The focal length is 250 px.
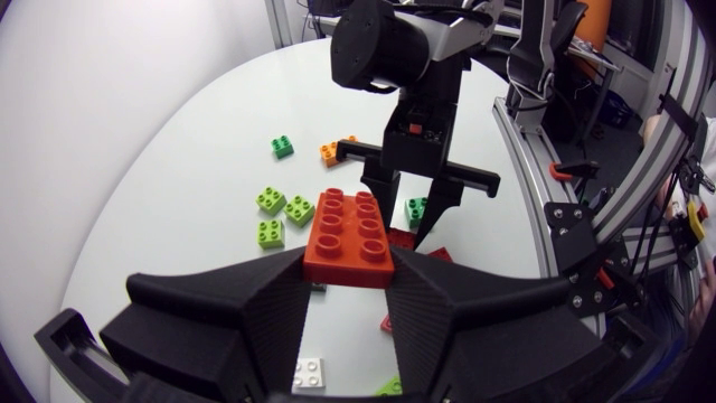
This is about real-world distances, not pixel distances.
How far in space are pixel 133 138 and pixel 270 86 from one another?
1.422 ft

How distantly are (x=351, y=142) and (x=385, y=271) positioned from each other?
0.18m

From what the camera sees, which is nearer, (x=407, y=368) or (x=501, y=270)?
(x=407, y=368)

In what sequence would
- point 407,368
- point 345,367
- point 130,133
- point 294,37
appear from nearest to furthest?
point 407,368 → point 345,367 → point 130,133 → point 294,37

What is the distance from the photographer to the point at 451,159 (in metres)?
0.38

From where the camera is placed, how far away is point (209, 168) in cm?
44.0

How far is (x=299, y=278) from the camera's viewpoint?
0.266ft

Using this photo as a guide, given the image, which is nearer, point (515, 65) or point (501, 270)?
point (501, 270)

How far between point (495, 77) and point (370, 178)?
0.58 m

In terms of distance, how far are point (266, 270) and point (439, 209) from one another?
7.49 inches

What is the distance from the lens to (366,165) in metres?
0.24

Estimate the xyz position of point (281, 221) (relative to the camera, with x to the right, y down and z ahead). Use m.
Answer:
(-0.084, 0.051, 0.322)

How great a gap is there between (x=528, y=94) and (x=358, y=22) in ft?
1.14

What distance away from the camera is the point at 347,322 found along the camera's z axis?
244 millimetres

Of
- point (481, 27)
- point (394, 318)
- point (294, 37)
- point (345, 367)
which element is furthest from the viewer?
point (294, 37)

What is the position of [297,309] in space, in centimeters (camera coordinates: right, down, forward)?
(-1.6, 4.2, 7.6)

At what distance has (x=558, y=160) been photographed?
11.97 inches

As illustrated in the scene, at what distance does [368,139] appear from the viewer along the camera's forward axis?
435 mm

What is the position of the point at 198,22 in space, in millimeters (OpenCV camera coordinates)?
(-533, -575, 670)

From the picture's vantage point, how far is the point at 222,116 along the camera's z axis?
56.7 centimetres

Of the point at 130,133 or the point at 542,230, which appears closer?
the point at 542,230

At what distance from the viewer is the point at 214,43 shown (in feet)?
2.55

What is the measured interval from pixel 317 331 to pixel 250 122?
449 mm
